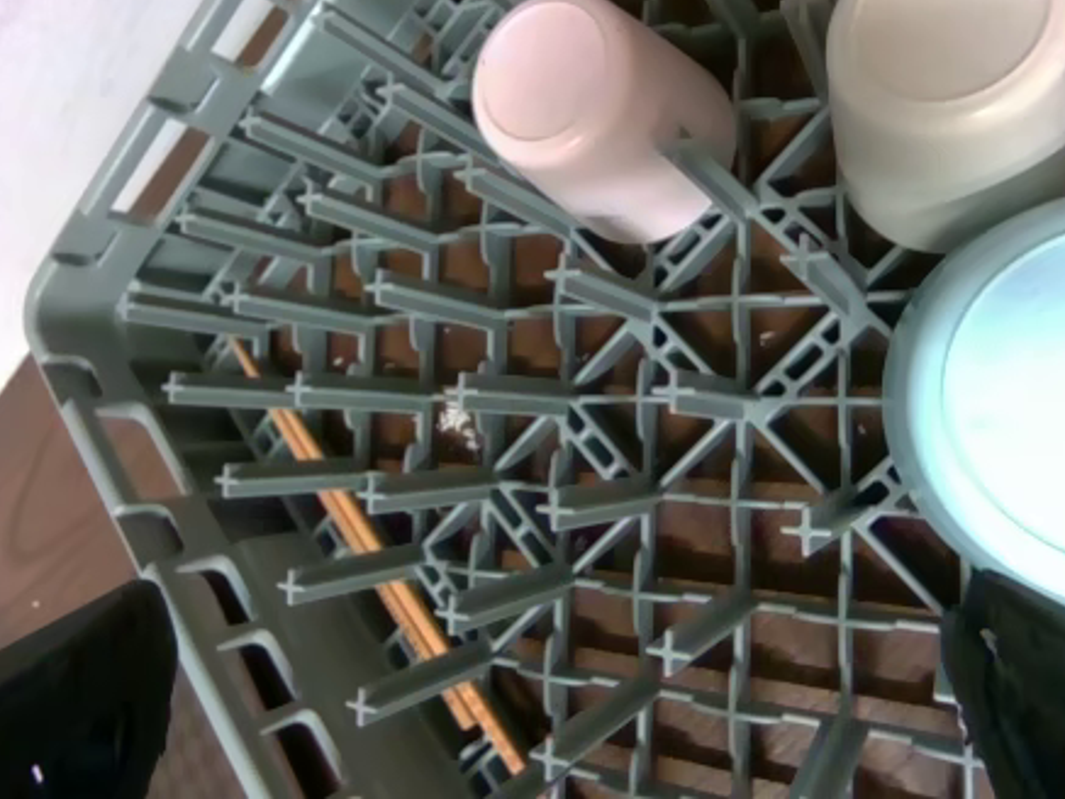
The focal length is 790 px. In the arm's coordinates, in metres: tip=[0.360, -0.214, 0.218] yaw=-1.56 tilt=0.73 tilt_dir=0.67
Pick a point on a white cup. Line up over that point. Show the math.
White cup: at (958, 54)
Where the gripper would land: (828, 527)
Error right in the image ~ 0.047 m
Error up in the image ~ 0.120 m
Image right, in the arm's axes = (cos(yaw), sin(yaw)) = (cos(-1.56), sin(-1.56)) = (0.011, -1.000)
Image up, in the arm's axes = (-sin(yaw), cos(yaw)) = (1.000, 0.011)
Move = error right * image right + error up * image up = 0.047 * (0.011, -1.000) + 0.120 * (1.000, 0.011) = (0.121, -0.046) m
Goal = tip + move = (0.360, -0.214) + (0.121, -0.046) = (0.481, -0.260) m
Length of the move = sqrt(0.121**2 + (-0.046)**2) = 0.129 m
Lined up before moving (within 0.02 m)? 0.129 >= 0.02, so no
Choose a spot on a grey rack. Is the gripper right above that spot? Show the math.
Grey rack: at (413, 300)
Where the gripper would land: (828, 527)
Error right in the image ~ -0.152 m
Error up in the image ~ 0.085 m
Image right, in the arm's axes = (cos(yaw), sin(yaw)) = (cos(-1.56), sin(-1.56)) = (0.011, -1.000)
Image up, in the arm's axes = (-sin(yaw), cos(yaw)) = (1.000, 0.011)
Move = error right * image right + error up * image up = -0.152 * (0.011, -1.000) + 0.085 * (1.000, 0.011) = (0.083, 0.153) m
Goal = tip + move = (0.360, -0.214) + (0.083, 0.153) = (0.443, -0.061) m
Length of the move = sqrt(0.083**2 + 0.153**2) = 0.174 m
Lined up (within 0.02 m)? 0.174 >= 0.02, so no
